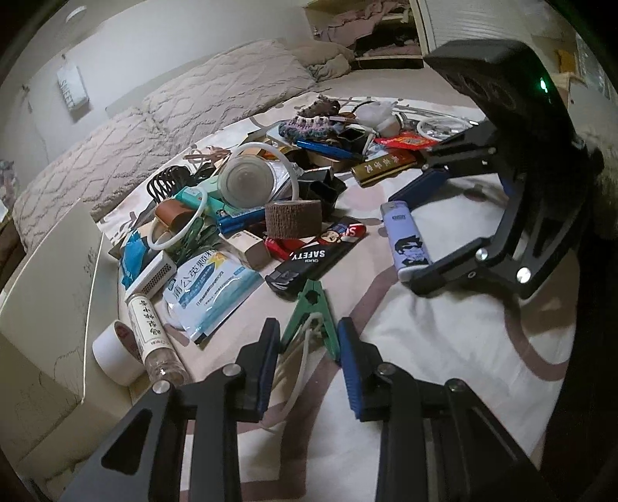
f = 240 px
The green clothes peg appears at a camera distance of 12.7 centimeters.
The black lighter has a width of 2.4 centimeters.
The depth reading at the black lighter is 15.5 centimeters.
